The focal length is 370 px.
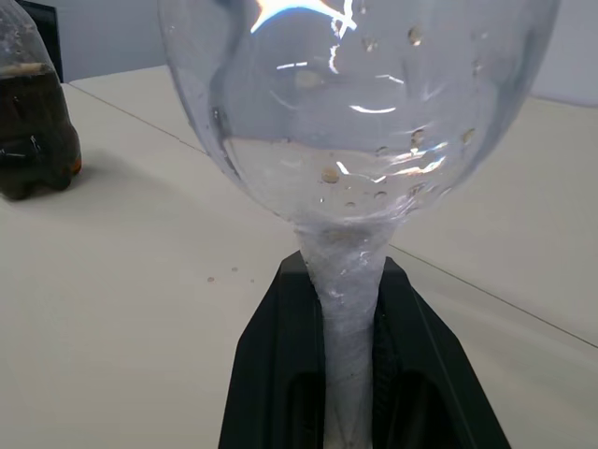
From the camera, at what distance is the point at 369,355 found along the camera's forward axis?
0.07 m

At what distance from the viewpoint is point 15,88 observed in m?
0.23

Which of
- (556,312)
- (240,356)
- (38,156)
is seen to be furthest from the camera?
(38,156)

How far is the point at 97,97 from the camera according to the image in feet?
1.49

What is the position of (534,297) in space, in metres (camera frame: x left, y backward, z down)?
(-0.128, -0.189, 0.036)

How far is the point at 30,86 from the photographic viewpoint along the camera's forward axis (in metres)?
0.24

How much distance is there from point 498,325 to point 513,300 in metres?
0.02

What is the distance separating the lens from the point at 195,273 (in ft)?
0.66

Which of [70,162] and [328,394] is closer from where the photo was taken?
[328,394]

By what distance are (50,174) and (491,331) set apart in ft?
0.95

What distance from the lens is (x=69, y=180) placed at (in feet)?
0.90

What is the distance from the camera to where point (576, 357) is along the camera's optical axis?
0.16 m

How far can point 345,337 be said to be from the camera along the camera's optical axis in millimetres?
67

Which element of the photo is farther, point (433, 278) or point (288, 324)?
point (433, 278)

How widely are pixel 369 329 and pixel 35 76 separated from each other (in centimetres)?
27.0

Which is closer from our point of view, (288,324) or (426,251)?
(288,324)

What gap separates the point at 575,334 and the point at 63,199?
1.027ft

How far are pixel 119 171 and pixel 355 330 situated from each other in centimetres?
27.8

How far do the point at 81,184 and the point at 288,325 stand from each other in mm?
270

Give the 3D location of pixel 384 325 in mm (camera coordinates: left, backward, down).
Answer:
(-17, -64, 17)

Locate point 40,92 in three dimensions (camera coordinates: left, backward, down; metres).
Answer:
(0.160, -0.242, -0.088)

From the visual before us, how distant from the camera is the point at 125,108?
41.7 centimetres

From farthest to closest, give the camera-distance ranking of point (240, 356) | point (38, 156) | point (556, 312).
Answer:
1. point (38, 156)
2. point (556, 312)
3. point (240, 356)
